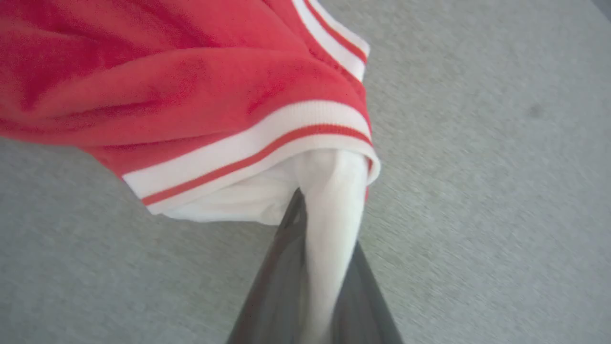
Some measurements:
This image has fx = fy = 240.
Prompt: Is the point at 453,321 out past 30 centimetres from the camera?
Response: nope

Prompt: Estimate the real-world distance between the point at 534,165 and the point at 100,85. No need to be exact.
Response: 24 centimetres

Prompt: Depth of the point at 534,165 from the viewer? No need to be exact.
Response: 14 centimetres

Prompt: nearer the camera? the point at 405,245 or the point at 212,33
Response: the point at 212,33

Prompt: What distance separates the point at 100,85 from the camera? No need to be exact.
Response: 9 centimetres

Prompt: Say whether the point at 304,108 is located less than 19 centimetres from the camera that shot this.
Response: yep

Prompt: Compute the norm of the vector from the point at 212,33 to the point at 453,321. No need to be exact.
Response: 19 centimetres

